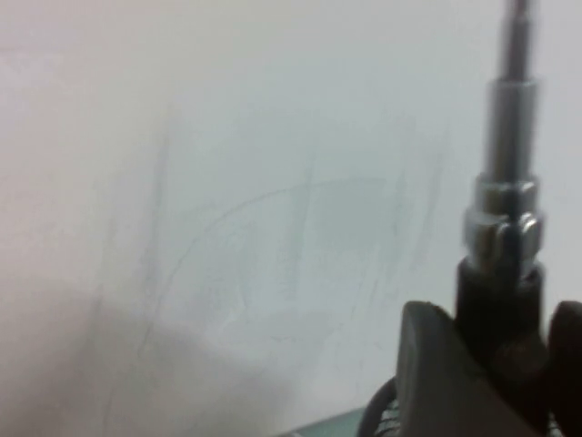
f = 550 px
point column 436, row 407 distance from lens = 70 millimetres
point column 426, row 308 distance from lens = 106 millimetres
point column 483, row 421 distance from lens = 66 millimetres
